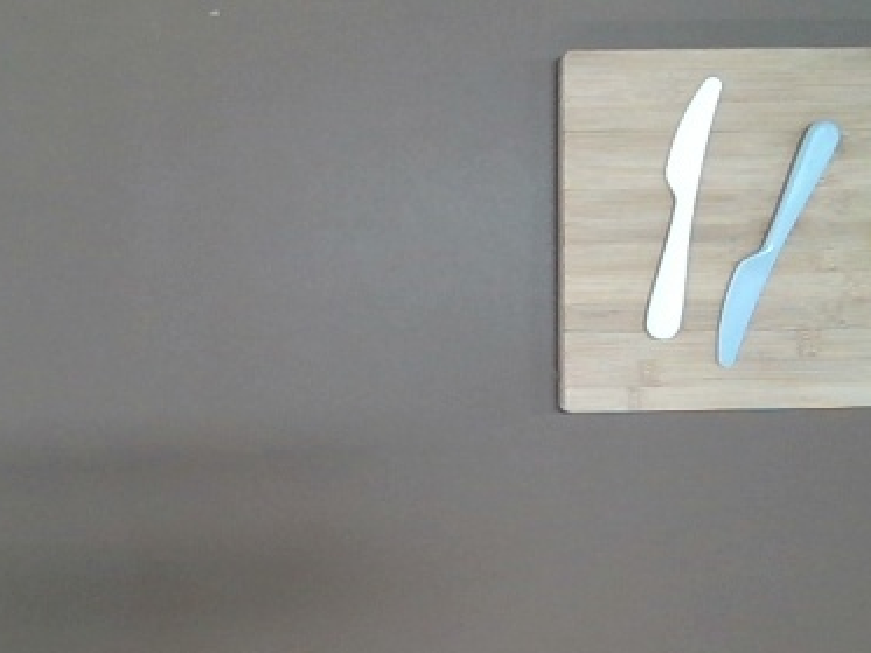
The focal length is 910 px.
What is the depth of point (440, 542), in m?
0.633
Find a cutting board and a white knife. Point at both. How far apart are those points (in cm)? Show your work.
Cutting board: at (844, 336), depth ≈ 61.2 cm
White knife: at (690, 145), depth ≈ 59.1 cm
Difference across the image ≈ 16.7 cm
Depth difference = 61.2 - 59.1 = 2.1 cm
Distance = sqrt(difference across the image^2 + depth difference^2) = sqrt(16.7^2 + 2.1^2) = 16.8 cm
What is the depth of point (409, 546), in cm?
63.2
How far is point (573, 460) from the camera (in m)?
0.628
